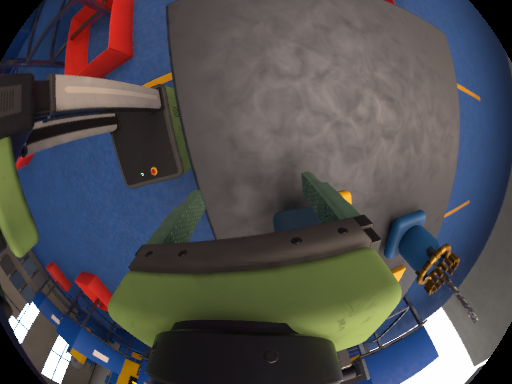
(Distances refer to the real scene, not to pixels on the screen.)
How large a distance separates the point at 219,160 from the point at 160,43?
1.267m

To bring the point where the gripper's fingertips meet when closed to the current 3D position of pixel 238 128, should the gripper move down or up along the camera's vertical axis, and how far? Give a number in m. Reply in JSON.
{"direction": "up", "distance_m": 0.125}

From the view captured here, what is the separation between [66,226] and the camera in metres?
1.460

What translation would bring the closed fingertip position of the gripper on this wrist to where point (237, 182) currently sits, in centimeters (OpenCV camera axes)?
(-3.5, -2.0, 18.7)

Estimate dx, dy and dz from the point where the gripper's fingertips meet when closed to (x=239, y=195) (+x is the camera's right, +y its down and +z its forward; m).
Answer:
(-0.032, 0.009, 0.199)

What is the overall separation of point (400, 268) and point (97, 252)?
122.17 inches

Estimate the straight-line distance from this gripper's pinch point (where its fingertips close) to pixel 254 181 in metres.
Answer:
0.187

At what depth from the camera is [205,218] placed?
133.8cm

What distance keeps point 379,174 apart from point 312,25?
39.0 centimetres

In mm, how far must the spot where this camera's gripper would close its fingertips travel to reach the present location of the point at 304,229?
117

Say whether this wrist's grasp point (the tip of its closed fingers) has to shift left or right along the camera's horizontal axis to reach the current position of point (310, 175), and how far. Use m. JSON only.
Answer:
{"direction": "right", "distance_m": 0.058}

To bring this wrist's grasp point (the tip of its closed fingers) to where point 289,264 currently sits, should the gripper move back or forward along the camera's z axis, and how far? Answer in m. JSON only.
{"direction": "back", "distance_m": 0.127}

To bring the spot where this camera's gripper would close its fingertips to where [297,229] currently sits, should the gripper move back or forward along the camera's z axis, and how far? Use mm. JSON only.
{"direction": "back", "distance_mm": 112}

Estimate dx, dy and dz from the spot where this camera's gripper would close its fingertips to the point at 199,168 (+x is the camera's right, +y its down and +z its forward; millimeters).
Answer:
(-117, -50, 173)

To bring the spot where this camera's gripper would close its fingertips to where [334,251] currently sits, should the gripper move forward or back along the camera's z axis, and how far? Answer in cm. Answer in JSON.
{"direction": "back", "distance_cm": 12.9}

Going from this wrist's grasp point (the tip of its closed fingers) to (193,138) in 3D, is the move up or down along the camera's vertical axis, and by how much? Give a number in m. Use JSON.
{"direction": "up", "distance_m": 0.111}

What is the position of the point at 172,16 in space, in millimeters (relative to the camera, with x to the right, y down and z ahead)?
(-190, -399, 211)

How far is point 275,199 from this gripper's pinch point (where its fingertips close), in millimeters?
210

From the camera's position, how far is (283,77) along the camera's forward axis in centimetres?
28.6

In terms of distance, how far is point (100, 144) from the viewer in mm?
1062
